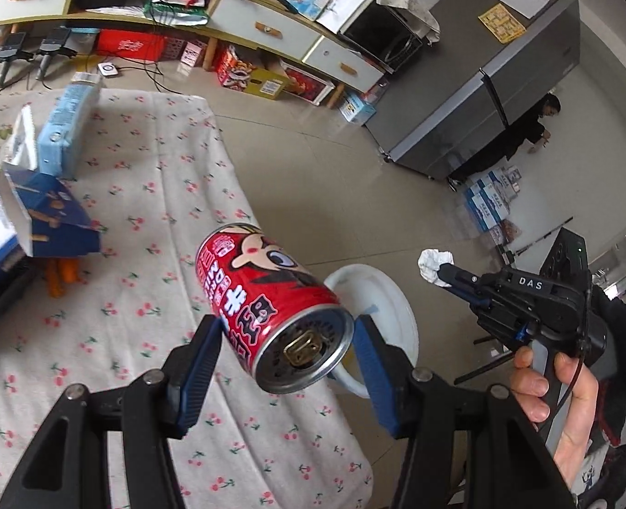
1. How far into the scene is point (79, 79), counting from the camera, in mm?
Around 169mm.
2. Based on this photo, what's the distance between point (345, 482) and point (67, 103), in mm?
The distance is about 450mm.
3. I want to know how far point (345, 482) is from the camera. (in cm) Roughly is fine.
Approximately 21cm.
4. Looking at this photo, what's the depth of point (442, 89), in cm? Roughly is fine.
Close to 121cm.
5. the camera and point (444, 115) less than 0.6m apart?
Nope
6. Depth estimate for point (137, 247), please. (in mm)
204mm.
